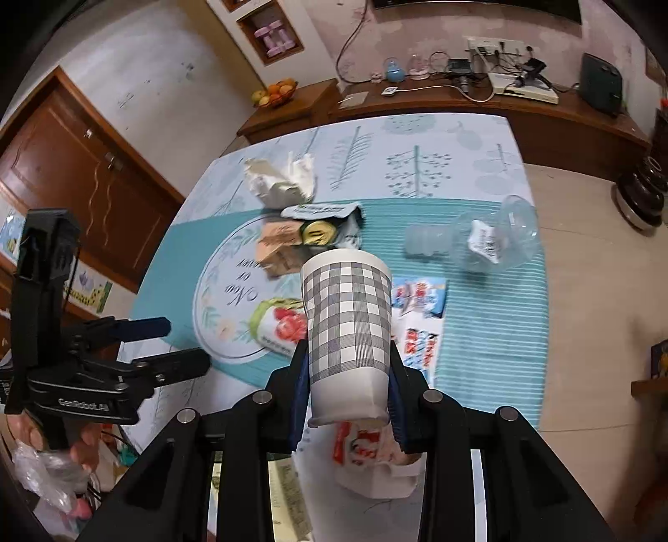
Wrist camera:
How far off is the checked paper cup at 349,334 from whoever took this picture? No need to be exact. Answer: That's 10 centimeters.
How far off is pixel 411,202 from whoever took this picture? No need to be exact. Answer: That's 27 centimeters.
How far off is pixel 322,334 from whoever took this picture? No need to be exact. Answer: That's 11 centimeters.
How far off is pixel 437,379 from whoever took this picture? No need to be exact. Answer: That's 18 centimeters.
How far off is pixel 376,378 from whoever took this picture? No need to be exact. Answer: That's 9 centimeters.
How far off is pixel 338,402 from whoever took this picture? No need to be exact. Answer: That's 9 centimeters.
